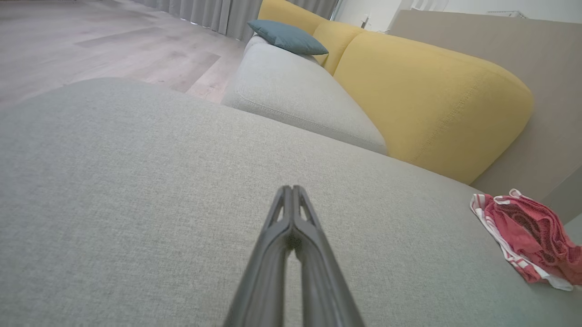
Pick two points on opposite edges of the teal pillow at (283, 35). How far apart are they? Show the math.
Real span ≈ 65.2 cm
Edges: (248, 22), (328, 52)
Apparent span = sqrt((328 - 248)^2 + (52 - 22)^2) = 85 px
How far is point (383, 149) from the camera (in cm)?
75.7
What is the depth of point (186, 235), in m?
0.192
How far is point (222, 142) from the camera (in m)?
0.315
